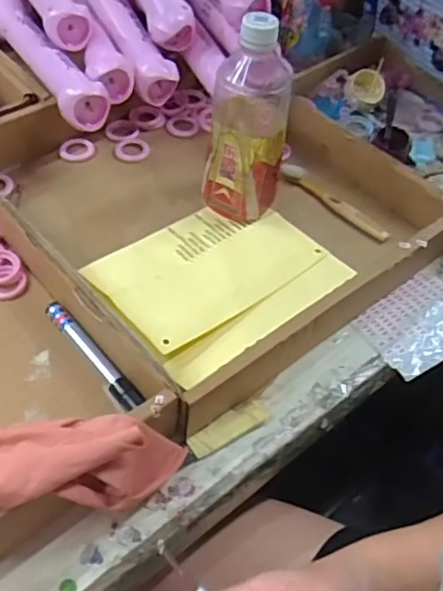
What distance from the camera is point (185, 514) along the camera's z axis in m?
0.427

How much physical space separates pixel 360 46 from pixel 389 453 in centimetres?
63.9

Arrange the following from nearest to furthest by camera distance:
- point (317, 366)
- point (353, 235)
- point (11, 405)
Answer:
point (11, 405) < point (317, 366) < point (353, 235)

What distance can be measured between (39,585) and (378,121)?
2.007 ft

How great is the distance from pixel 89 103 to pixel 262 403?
1.085ft

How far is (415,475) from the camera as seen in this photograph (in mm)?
1039

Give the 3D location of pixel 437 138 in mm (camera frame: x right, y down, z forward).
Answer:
(252, -183, 726)

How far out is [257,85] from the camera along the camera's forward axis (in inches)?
26.08

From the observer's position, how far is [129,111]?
2.298 feet

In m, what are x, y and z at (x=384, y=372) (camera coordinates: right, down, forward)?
(0.141, 0.067, 0.525)

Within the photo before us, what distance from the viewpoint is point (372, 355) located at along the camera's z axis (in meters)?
0.531

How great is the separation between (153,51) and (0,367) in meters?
0.376

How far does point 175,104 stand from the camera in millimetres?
727

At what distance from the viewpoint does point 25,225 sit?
51.6 cm

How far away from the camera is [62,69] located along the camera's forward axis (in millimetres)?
616

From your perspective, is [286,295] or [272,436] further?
[286,295]

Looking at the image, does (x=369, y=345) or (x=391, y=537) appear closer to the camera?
(x=391, y=537)

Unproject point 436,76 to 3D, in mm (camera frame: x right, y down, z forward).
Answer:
(254, -259, 740)

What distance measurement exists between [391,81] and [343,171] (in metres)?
0.179

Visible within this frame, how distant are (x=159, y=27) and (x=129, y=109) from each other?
94 millimetres

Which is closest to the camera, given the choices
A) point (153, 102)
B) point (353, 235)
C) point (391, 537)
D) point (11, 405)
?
point (391, 537)

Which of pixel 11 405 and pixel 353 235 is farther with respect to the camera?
pixel 353 235

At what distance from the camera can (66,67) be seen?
61.3 cm
